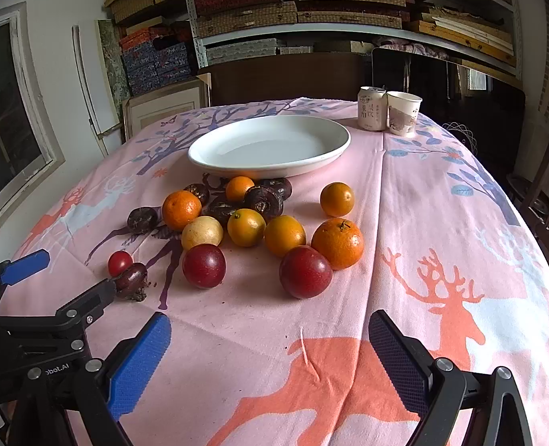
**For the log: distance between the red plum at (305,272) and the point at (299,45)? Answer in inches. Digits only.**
56.6

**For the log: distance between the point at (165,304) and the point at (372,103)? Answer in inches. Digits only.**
19.1

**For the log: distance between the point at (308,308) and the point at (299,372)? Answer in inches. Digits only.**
2.1

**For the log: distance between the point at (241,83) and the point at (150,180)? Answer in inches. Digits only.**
41.3

